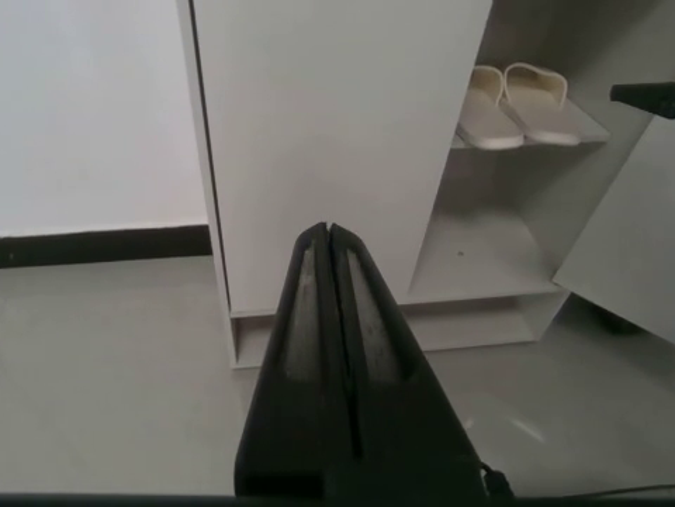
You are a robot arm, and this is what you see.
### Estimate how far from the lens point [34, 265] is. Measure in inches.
27.9 in

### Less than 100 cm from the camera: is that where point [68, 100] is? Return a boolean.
true

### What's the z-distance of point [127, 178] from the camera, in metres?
0.663 m

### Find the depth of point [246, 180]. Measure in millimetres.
419 mm

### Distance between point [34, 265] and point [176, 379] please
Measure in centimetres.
32.9 cm

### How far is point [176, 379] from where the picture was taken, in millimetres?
626 mm

